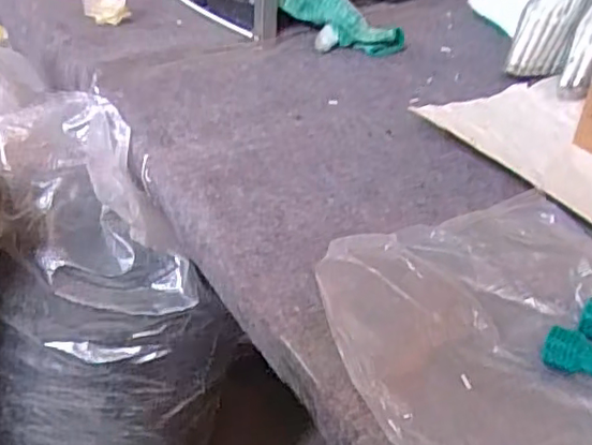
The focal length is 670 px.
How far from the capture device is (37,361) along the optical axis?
66.8 centimetres

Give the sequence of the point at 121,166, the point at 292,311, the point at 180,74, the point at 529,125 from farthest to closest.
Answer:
the point at 180,74
the point at 529,125
the point at 121,166
the point at 292,311

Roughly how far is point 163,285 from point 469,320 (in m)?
0.32

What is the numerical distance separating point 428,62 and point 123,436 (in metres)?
0.53

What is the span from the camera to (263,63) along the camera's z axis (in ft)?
2.49

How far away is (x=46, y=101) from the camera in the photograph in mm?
662

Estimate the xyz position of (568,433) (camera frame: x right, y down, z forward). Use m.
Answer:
(0.148, 0.115, 0.368)

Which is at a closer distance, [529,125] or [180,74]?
[529,125]

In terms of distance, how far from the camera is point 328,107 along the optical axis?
2.214 feet

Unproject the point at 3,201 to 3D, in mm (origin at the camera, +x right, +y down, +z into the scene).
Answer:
(-280, -21, 623)

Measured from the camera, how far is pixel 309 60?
0.76m

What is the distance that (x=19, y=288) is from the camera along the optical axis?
61.9 centimetres

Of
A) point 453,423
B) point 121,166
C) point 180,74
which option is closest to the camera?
point 453,423

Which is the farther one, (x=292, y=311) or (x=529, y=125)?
(x=529, y=125)

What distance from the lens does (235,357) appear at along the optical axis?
692 millimetres

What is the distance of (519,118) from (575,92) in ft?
0.25

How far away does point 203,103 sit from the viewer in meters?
0.67

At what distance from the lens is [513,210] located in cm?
51.1

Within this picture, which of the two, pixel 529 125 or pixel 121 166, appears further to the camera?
pixel 529 125

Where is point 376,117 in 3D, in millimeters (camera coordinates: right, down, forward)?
(79, -103, 657)

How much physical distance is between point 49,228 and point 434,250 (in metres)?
0.37

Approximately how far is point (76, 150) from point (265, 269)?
0.29m

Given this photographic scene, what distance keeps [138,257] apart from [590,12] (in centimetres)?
50.7
